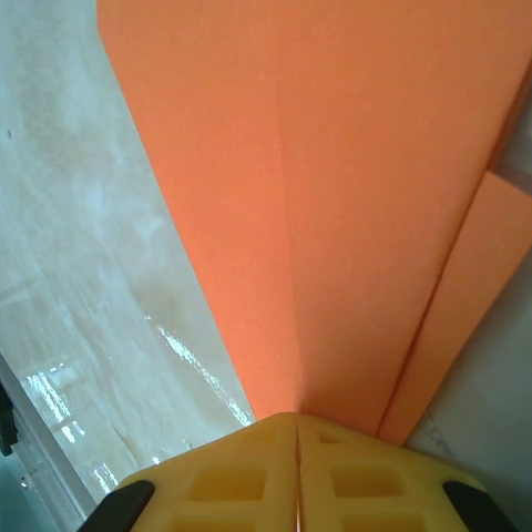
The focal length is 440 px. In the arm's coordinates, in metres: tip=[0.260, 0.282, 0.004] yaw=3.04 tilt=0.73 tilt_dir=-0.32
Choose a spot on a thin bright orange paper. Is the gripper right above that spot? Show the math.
Thin bright orange paper: at (320, 135)
Where the gripper would land: (303, 435)
Gap right in the image ≈ 0.008 m
Gap up in the image ≈ 0.061 m
Image right, in the arm's axes = (cos(yaw), sin(yaw)) = (cos(3.04), sin(3.04)) = (-0.995, 0.101)
Image up, in the arm's axes = (-sin(yaw), cos(yaw)) = (-0.101, -0.995)
Move = gap right × image right + gap up × image up = 0.008 × (-0.995, 0.101) + 0.061 × (-0.101, -0.995) = (-0.014, -0.060) m
New position = tip + move = (0.260, 0.282) + (-0.014, -0.060) = (0.246, 0.222) m
Length of the move = √((-0.014)² + (-0.060)²) = 0.062 m
Lined up (within 0.02 m)? 0.062 ≥ 0.02, so no
